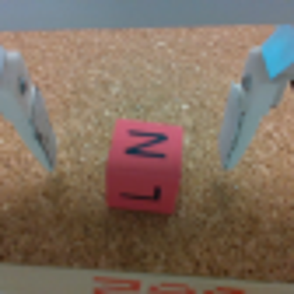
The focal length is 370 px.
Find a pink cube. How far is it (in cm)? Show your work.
Location: (145, 166)
Edge pixels: (139, 206), (149, 123)
Size in pixels = sqrt((149 - 139)**2 + (206 - 123)**2) = 84 px
Physical size ~ 4.0 cm
Depth = focal length * physical size / size in pixels = 370 * 4.0 / 84 = 17.6 cm
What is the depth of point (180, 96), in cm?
24.8
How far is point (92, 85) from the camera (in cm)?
24.8
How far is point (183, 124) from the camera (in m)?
0.231
